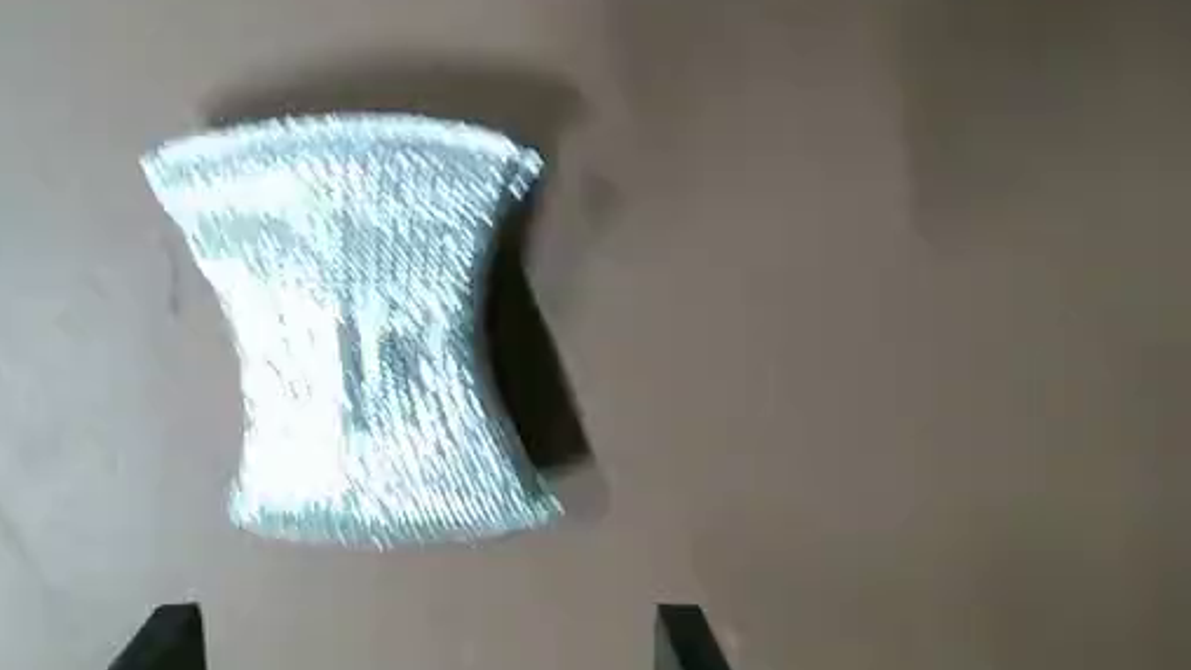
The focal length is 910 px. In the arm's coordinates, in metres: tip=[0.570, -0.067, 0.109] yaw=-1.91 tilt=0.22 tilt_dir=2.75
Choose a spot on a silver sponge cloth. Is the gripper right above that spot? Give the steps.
Silver sponge cloth: at (357, 329)
Where the gripper would land: (458, 404)
Offset right in the picture ≈ -0.025 m
Offset up in the picture ≈ 0.021 m
Picture right, in the arm's axes = (cos(yaw), sin(yaw)) = (cos(-1.91), sin(-1.91)) = (-0.333, -0.943)
Picture up, in the arm's axes = (-sin(yaw), cos(yaw)) = (0.943, -0.333)
Move = offset right * picture right + offset up * picture up = -0.025 * (-0.333, -0.943) + 0.021 * (0.943, -0.333) = (0.028, 0.017) m
Goal = tip + move = (0.570, -0.067) + (0.028, 0.017) = (0.598, -0.050) m
Length of the move = sqrt(0.028^2 + 0.017^2) = 0.033 m
Lined up (within 0.02 m)? 0.033 >= 0.02, so no
